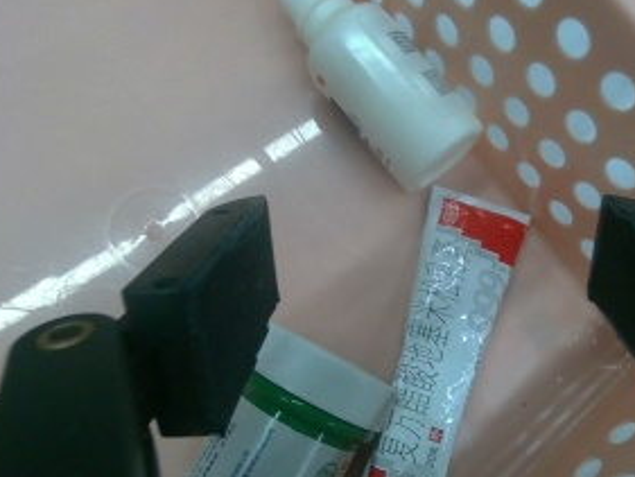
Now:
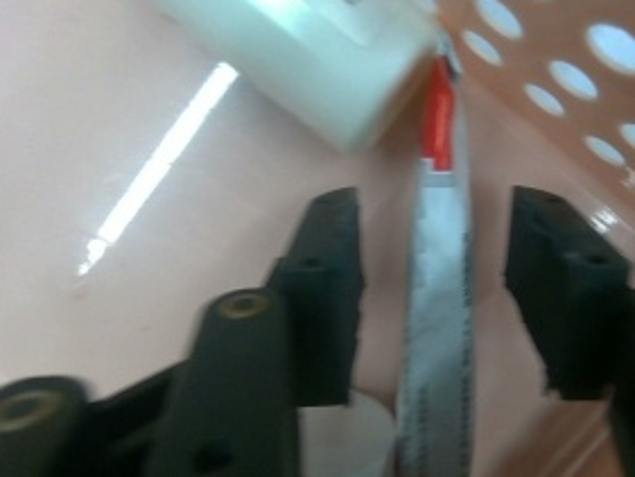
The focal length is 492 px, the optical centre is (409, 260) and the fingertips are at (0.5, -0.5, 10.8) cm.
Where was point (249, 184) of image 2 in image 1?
[322, 198]
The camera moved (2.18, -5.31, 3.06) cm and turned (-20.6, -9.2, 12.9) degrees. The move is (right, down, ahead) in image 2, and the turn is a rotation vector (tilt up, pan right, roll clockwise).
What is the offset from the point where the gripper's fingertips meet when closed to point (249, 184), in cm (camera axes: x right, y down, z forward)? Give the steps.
Match in image 1: (322, 198)
Lens distortion: small
Corrected for the turn = (322, 198) rotated by (20.6, 9.2, -12.9) degrees = (363, 20)
Shift in y = 20 - 184 = -164 px
Pixels from centre = 20 - 260 = -240 px
Depth = (focal length * move down - pixels from centre * move ahead) / shift = (492 * (-5.31) - (-240) * 3.06) / (-164) = (-2612.52 - (-734.4)) / (-164) = -1878.12 / (-164) = 11.5 cm
Right of the camera = (x - centre x) * depth / focal length = (249 - 409) * 11.5 / 492 = -3.7 cm
Down from the camera = (y - centre y) * depth / focal length = (184 - 260) * 11.5 / 492 = -1.8 cm
Offset = (right, down, depth) - fingertips = (-3.7, -1.8, 11.5) - (0.5, -0.5, 10.8) = (-4.2, -1.3, 0.7) cm
Is that point where the fingertips would close? maybe
